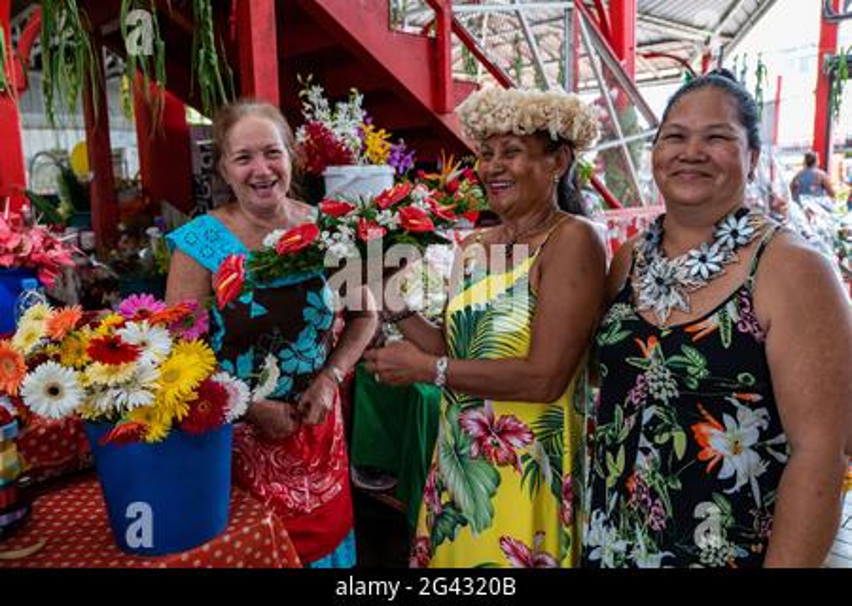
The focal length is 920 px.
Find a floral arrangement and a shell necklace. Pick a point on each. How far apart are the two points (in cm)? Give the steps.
Floral arrangement: pixel (339, 237), depth ≈ 177.2 cm
Shell necklace: pixel (690, 266), depth ≈ 163.1 cm
Offset in the image plane ≈ 63.5 cm
Depth offset = 177.2 - 163.1 = 14.1 cm
Total distance = √(offset in the image plane² + depth offset²) = √(63.5² + 14.1²) = 65.0 cm
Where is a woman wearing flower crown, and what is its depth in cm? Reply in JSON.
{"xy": [510, 347], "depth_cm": 188.6}
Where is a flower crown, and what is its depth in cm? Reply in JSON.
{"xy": [529, 116], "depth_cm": 186.4}
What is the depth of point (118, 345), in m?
1.436
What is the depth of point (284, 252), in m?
1.747
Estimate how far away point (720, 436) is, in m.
1.585
